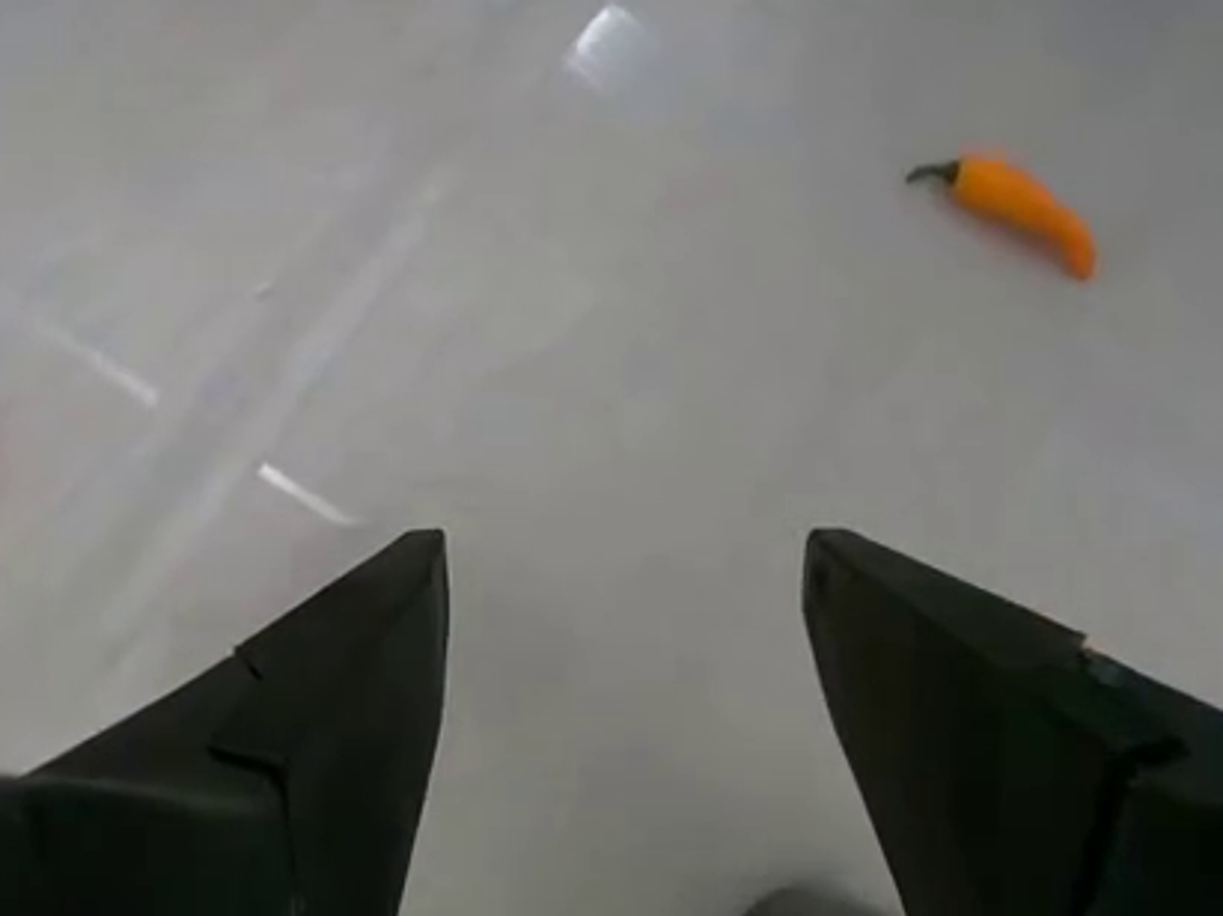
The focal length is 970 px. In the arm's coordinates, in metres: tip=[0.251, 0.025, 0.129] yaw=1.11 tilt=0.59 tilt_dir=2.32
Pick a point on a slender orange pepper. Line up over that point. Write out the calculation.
Slender orange pepper: pixel (995, 188)
Spot straight below the gripper: (456, 605)
Gap right in the image ~ 0.152 m
Gap up in the image ~ 0.117 m
Image right, in the arm's axes = (cos(yaw), sin(yaw)) = (cos(1.11), sin(1.11)) = (0.445, 0.896)
Image up, in the arm's axes = (-sin(yaw), cos(yaw)) = (-0.896, 0.445)
Move = gap right * image right + gap up * image up = 0.152 * (0.445, 0.896) + 0.117 * (-0.896, 0.445) = (-0.037, 0.188) m
Target = tip + move = (0.251, 0.025) + (-0.037, 0.188) = (0.214, 0.213) m
Length of the move = sqrt((-0.037)**2 + 0.188**2) = 0.192 m
Already lined up (within 0.02 m)? 0.192 >= 0.02, so no
